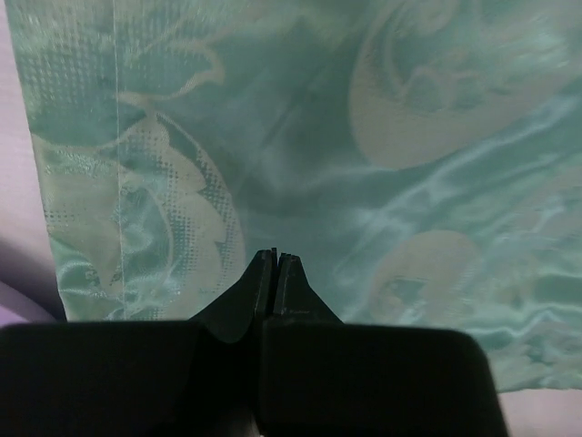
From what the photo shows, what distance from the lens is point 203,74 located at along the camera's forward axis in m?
0.13

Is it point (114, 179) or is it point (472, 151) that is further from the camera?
point (472, 151)

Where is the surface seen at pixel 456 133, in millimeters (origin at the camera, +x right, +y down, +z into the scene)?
(77, -41, 167)

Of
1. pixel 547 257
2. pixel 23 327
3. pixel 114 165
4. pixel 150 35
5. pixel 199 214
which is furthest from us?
pixel 547 257

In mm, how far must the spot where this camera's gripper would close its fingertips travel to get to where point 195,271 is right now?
58

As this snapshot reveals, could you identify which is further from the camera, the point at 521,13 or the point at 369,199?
the point at 369,199

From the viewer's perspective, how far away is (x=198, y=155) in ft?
0.50

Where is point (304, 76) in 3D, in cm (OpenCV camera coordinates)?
(0.5, -5.7, 14.0)

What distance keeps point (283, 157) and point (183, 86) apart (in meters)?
0.05

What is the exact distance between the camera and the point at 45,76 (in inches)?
4.87

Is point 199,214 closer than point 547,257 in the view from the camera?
Yes

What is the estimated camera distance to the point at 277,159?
0.16 m

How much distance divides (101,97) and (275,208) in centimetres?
8.5

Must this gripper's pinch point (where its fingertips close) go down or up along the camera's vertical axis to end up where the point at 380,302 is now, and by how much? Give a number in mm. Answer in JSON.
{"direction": "down", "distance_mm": 35}

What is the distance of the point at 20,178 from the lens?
144mm

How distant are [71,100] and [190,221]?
0.07m

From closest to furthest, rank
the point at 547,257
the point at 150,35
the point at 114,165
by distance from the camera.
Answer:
the point at 150,35
the point at 114,165
the point at 547,257

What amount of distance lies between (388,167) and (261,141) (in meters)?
0.06

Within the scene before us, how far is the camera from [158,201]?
160 millimetres

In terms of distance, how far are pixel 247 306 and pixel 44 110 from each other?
109 millimetres

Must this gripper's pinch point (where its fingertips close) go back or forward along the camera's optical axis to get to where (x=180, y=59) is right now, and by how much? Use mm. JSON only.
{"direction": "back", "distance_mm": 21}

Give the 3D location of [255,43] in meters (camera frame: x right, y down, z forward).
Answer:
(-0.013, -0.065, 0.129)

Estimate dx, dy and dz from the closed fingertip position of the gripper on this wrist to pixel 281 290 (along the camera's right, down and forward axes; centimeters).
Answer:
(0.3, 0.3, -4.8)

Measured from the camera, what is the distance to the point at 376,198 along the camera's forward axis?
18.2 cm

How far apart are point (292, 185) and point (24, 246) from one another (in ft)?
0.41

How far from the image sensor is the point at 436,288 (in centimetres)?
22.7

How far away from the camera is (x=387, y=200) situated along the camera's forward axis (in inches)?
7.24
